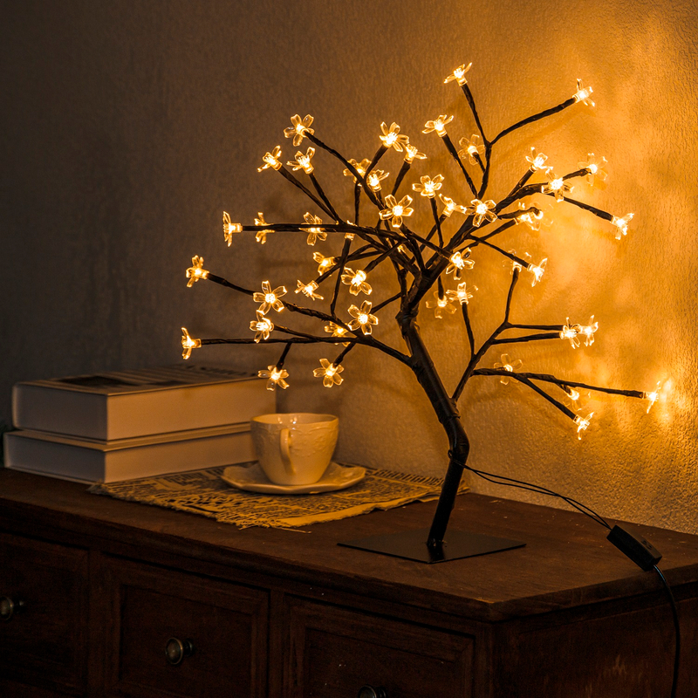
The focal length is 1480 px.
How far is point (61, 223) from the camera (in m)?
1.993
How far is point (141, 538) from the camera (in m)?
1.372
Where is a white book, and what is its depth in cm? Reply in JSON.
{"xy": [140, 400], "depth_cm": 156.6}
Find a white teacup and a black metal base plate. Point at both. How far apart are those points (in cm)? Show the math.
White teacup: pixel (294, 446), depth: about 149.4 cm
Black metal base plate: pixel (434, 555), depth: about 128.8 cm
Difference in the image plane: about 15.3 cm
Depth difference = 149.4 - 128.8 = 20.6 cm
Distance = sqrt(difference in the image plane^2 + depth difference^2) = sqrt(15.3^2 + 20.6^2) = 25.7 cm
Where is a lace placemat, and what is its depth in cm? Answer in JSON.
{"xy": [272, 505], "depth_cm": 145.9}
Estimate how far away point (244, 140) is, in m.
1.761
